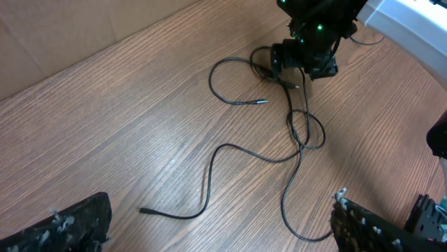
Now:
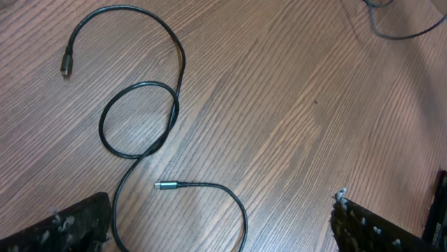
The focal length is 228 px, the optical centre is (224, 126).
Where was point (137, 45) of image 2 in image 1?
[185, 70]
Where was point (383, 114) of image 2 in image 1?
[365, 140]
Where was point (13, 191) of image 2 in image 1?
[102, 147]
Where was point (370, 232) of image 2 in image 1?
on the gripper
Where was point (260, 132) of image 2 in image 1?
[261, 137]
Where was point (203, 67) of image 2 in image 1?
[226, 89]
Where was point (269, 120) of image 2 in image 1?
[269, 130]
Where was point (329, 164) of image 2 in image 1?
[314, 169]
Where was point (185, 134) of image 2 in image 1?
[209, 130]
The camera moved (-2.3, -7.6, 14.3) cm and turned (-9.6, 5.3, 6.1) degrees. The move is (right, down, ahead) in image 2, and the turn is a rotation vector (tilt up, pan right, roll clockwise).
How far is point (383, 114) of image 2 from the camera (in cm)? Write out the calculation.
Match in image 1: (365, 140)
Lens distortion: small
Without the rotation = (365, 140) rotated by (9.6, -5.3, -6.1) degrees = (337, 89)
Disparity in x = 337 - 383 = -46 px
Pixels from centre = 337 - 224 = 113 px
Depth = (focal length * move right - pixels from centre * move ahead) / disparity = (228 * (-2.3) - 113 * 14.3) / (-46) = (-524.4 - 1615.9) / (-46) = -2140.3 / (-46) = 46.5 cm
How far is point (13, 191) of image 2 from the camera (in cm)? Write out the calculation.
Match in image 1: (102, 147)
Lens distortion: small
Without the rotation = (102, 147) rotated by (9.6, -5.3, -6.1) degrees = (75, 124)
Disparity in y = 124 - 191 = -67 px
Pixels from centre = 124 - 126 = -2 px
Depth = (focal length * move down - pixels from centre * move ahead) / disparity = (228 * (-7.6) - (-2) * 14.3) / (-67) = (-1732.8 - (-28.6)) / (-67) = -1704.2 / (-67) = 25.4 cm
